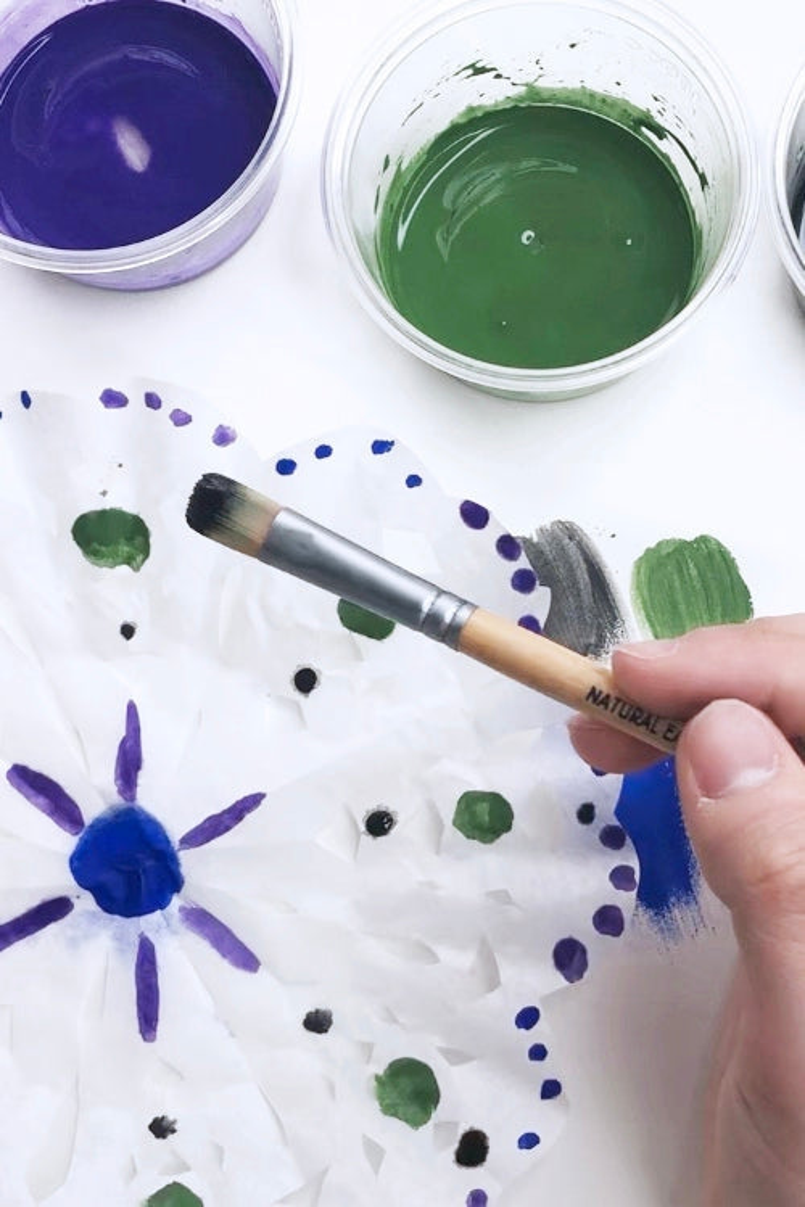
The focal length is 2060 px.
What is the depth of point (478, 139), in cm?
42.2
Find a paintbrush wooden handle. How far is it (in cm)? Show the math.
Position in the image: (562, 676)
Edges: (466, 623), (677, 741)
Span in the image = sqrt((677 - 466)**2 + (741 - 623)**2) = 242 px
Real span ~ 4.0 cm
Depth = focal length * real span / span in the image = 2060 * 4.0 / 242 = 34.0 cm
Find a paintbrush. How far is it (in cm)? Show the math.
Position in the image: (414, 604)
Edges: (197, 493), (675, 734)
Span in the image = sqrt((675 - 197)**2 + (734 - 493)**2) = 535 px
Real span ~ 9.0 cm
Depth = focal length * real span / span in the image = 2060 * 9.0 / 535 = 34.7 cm
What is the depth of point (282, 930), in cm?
39.5
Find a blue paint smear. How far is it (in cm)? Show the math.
Position in the image: (660, 845)
Edges: (646, 770), (678, 935)
Span in the image = sqrt((678 - 646)**2 + (935 - 770)**2) = 168 px
Real span ~ 3.2 cm
Depth = focal length * real span / span in the image = 2060 * 3.2 / 168 = 39.2 cm
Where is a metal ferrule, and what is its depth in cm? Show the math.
Position in the image: (363, 578)
Edges: (269, 531), (462, 626)
Span in the image = sqrt((462 - 269)**2 + (626 - 531)**2) = 215 px
Real span ~ 3.6 cm
Depth = focal length * real span / span in the image = 2060 * 3.6 / 215 = 34.5 cm
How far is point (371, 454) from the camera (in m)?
0.411
